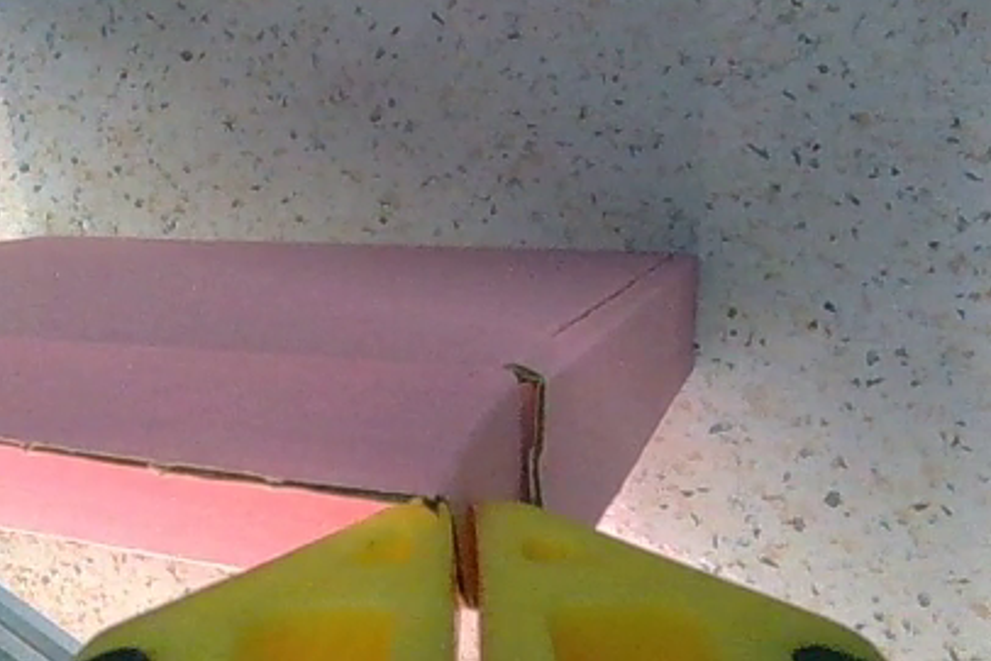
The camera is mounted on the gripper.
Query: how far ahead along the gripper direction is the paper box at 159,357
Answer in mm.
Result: In the pointing direction, the distance still to close between the jaws and the paper box at 159,357 is 43 millimetres.
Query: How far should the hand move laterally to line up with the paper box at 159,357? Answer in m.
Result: The side offset from the fingertips to the paper box at 159,357 works out to 0.043 metres left.
